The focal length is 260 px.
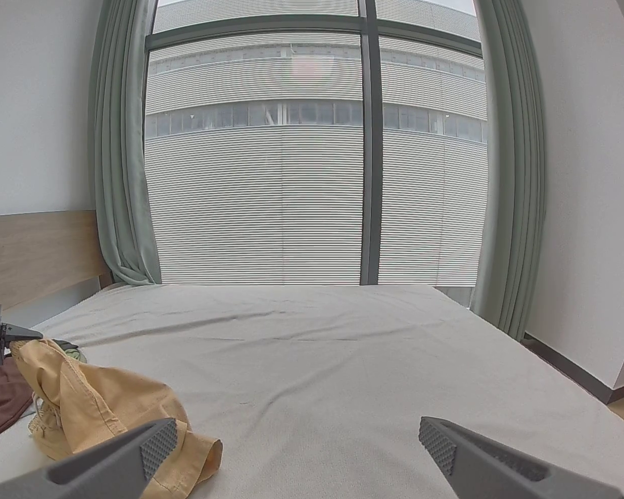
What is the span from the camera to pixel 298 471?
315 millimetres

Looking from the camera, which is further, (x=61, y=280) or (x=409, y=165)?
(x=409, y=165)

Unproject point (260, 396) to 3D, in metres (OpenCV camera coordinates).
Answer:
(-0.110, 0.315, 0.503)

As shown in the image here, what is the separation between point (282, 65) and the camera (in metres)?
1.45

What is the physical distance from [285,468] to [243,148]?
5.038ft

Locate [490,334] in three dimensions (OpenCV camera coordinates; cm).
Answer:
(65.3, 28.6, 80.9)

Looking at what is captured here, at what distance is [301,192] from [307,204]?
0.08m

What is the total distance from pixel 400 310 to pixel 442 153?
1.02 m

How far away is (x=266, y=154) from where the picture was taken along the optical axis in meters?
1.50

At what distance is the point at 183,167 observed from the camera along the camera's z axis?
1.46 meters

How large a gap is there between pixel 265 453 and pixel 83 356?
2.144ft

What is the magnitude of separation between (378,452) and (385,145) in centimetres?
148.0

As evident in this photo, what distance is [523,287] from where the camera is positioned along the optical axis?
1.41 metres

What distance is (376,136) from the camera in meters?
1.42

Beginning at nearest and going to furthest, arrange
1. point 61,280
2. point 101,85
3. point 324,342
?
point 324,342, point 61,280, point 101,85

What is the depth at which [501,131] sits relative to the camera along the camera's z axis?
1.33m

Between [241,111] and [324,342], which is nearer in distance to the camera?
[324,342]

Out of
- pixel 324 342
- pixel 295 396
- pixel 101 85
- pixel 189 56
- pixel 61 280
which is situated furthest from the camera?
pixel 189 56

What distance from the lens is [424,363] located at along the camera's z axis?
0.64 meters

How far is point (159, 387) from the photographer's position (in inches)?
15.95

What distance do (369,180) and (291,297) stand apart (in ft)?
2.59

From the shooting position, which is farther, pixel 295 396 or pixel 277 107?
pixel 277 107

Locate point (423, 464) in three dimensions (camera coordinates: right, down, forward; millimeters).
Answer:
(186, 333, 312)
